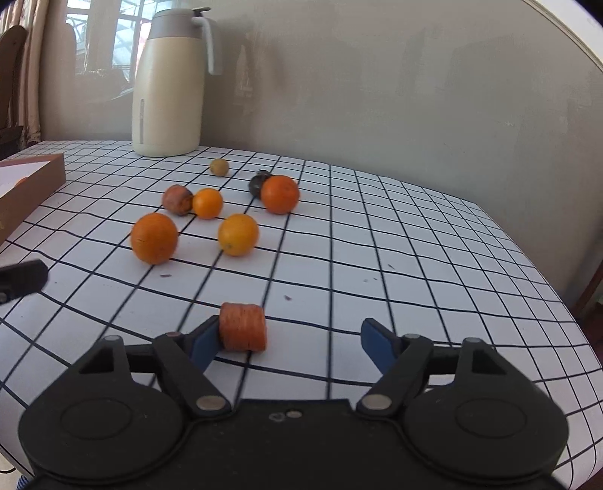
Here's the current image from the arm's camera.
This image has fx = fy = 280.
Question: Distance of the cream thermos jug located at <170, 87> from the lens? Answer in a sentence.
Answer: The depth is 373 mm.

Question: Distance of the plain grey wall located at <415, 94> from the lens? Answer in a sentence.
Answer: The depth is 451 mm.

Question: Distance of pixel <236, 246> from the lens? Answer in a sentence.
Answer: The depth is 224 mm.

